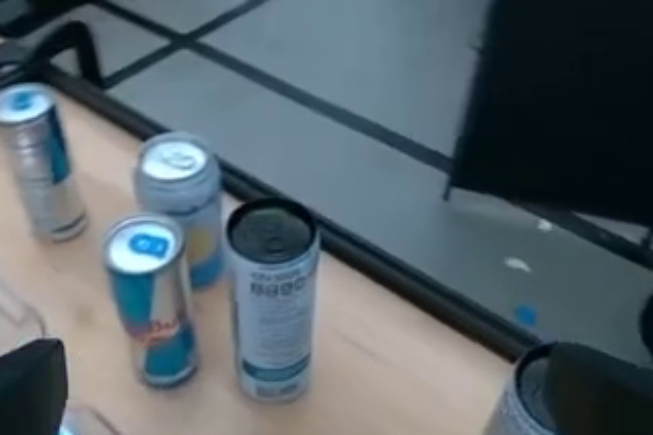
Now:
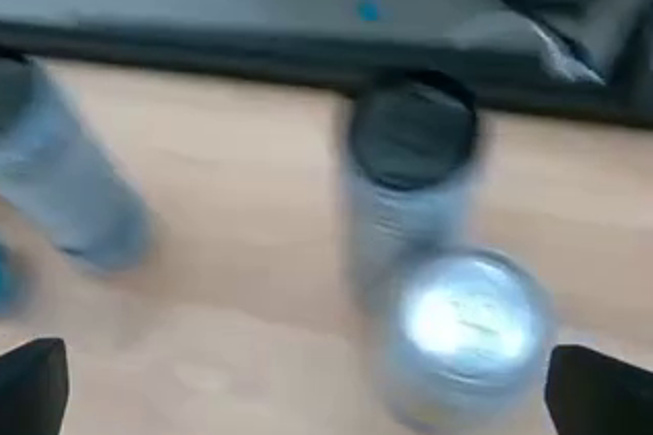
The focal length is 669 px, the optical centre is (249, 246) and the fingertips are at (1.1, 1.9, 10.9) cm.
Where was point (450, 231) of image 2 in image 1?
out of view
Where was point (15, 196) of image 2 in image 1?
[243, 305]
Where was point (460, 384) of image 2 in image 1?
out of view
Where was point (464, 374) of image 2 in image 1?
out of view
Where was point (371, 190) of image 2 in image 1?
[525, 419]
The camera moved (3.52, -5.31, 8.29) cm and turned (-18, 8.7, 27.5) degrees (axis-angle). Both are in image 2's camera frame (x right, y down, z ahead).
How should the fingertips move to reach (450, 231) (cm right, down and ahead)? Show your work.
Same point in image 1: out of view, so can't triangulate
Depth by eye: about 26.7 cm
Right of the camera = (x - centre x) * depth / focal length = (450 - 249) * 26.7 / 669 = 8.0 cm
Down from the camera = (y - centre y) * depth / focal length = (231 - 246) * 26.7 / 669 = -0.6 cm
From the fingertips = (right, down, depth) - fingertips = (8.0, -0.6, 26.7) - (1.1, 1.9, 10.9) = (6.9, -2.5, 15.8) cm
If I closed now, would that point be between the fingertips? no
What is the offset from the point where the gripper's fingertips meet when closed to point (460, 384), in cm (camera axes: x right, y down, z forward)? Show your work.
Same point in image 1: out of view, so can't triangulate
Depth by eye: about 24.9 cm
Right of the camera = (x - centre x) * depth / focal length = (460 - 249) * 24.9 / 669 = 7.9 cm
Down from the camera = (y - centre y) * depth / focal length = (384 - 246) * 24.9 / 669 = 5.1 cm
From the fingertips = (right, down, depth) - fingertips = (7.9, 5.1, 24.9) - (1.1, 1.9, 10.9) = (6.8, 3.2, 14.0) cm
If I closed now, would that point be between the fingertips? no
